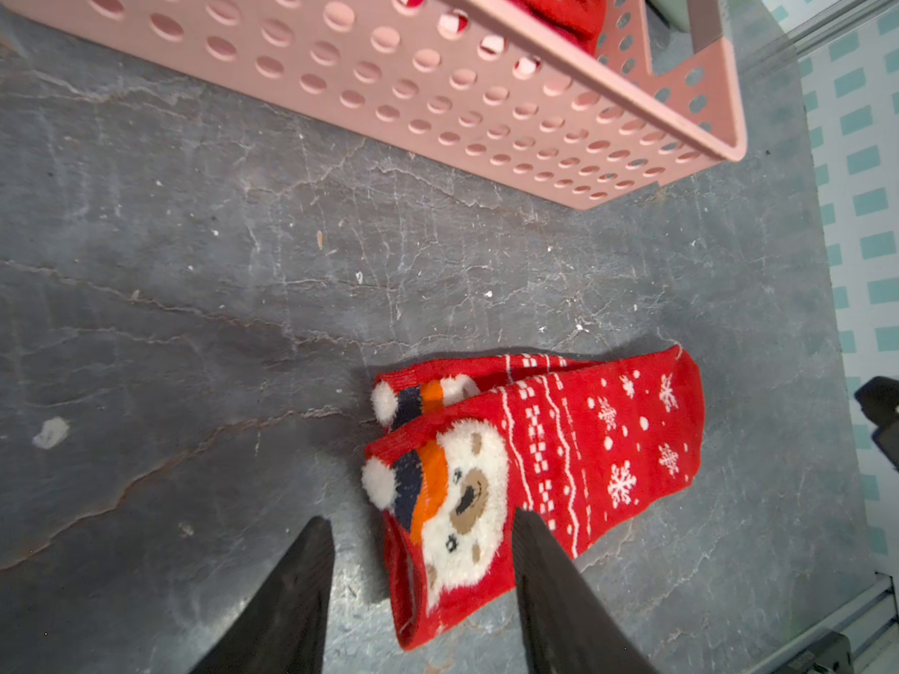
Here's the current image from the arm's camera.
The red bear-face sock located at (577, 443) sits on which side of the fingers, left or right?
=> right
The pink perforated basket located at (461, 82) sits on which side of the fingers, left or right?
=> right
How far is it, along the gripper's heading, from the fingertips to the pink perforated basket?
=> 9.4cm
Find the gripper-frame vertical offset from the pointing axis to the pink perforated basket.
=> up: 10.0cm
how far forward must the claw go to be level with the red bear-face sock located at (577, 443)
=> 8.5cm
